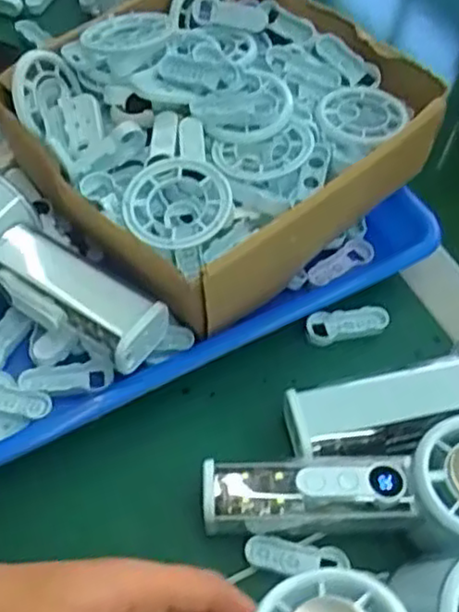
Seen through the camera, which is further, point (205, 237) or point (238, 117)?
point (238, 117)

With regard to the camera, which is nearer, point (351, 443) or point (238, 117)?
point (351, 443)

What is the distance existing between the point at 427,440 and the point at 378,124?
198 mm

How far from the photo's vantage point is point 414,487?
1.022 feet

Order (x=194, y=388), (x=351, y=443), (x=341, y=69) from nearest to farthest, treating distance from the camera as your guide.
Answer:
(x=351, y=443) → (x=194, y=388) → (x=341, y=69)

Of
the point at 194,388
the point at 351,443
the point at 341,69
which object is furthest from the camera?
the point at 341,69

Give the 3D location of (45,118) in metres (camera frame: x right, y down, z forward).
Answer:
(-0.108, -0.109, 0.400)

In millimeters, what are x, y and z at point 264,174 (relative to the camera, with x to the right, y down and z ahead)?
(19, -73, 382)

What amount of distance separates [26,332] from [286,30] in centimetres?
26.2

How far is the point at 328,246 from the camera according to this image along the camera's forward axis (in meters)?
0.43

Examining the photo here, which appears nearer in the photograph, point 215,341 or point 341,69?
point 215,341

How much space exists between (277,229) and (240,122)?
85 millimetres

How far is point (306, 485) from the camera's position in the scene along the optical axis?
31.5cm

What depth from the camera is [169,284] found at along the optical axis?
35.3 centimetres

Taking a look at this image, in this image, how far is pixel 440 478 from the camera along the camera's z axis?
309 millimetres

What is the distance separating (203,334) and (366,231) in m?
0.14

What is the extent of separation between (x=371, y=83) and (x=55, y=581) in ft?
1.14

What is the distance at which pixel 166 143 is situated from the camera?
0.40 metres

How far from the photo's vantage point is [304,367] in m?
0.42

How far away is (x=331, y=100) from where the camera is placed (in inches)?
16.80

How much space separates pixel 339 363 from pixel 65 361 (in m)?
0.16

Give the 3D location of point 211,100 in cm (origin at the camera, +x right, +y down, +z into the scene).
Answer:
(-1.1, -11.9, 39.9)

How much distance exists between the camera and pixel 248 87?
40.4 cm
